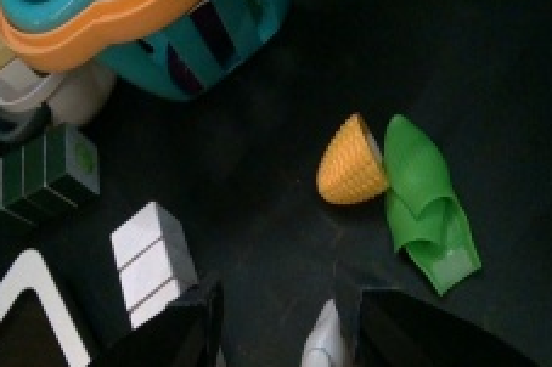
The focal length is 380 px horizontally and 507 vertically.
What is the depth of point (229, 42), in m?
0.257
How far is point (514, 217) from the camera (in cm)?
21.2
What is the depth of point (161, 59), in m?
0.242
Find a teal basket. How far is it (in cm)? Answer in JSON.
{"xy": [256, 1], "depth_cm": 24.6}
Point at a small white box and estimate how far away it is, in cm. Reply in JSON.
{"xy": [151, 224], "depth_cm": 24.7}
